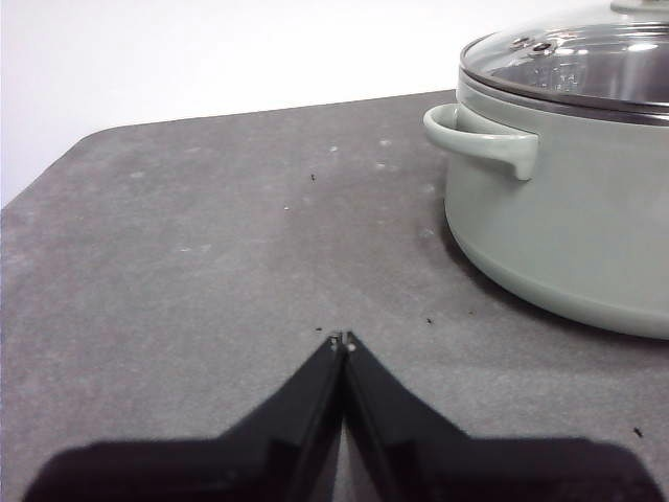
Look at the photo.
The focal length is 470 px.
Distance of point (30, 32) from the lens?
670 millimeters
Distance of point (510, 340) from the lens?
287 millimeters
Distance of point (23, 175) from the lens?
771 millimeters
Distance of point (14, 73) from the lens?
694 millimeters
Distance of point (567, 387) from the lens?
255 millimeters
